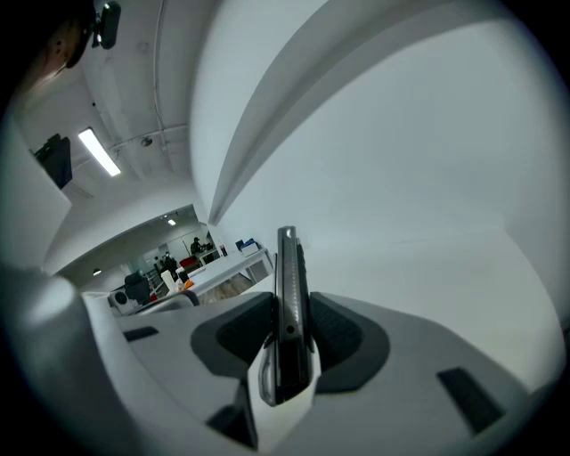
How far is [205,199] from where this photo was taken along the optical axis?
2.072 meters

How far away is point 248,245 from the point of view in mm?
1185

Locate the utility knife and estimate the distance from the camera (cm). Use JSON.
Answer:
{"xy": [287, 303], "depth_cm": 10.3}

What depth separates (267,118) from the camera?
579mm

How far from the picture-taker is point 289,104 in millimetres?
477

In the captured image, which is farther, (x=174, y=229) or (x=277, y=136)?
(x=174, y=229)

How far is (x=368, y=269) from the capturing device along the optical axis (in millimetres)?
346

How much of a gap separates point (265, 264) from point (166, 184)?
3.565 meters

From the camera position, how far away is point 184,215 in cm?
528.5

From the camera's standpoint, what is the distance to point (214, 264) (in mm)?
1456

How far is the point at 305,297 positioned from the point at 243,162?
105.7cm

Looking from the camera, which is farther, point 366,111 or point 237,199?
point 237,199

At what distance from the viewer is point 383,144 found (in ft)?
1.022

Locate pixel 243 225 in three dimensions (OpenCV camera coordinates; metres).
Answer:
(-0.479, -0.006, 1.447)

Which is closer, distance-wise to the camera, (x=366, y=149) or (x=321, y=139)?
(x=366, y=149)

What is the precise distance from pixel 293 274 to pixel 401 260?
368 millimetres

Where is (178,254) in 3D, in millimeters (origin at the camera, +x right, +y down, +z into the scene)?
(-4808, 1242, 4966)

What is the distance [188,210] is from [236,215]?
563.7cm
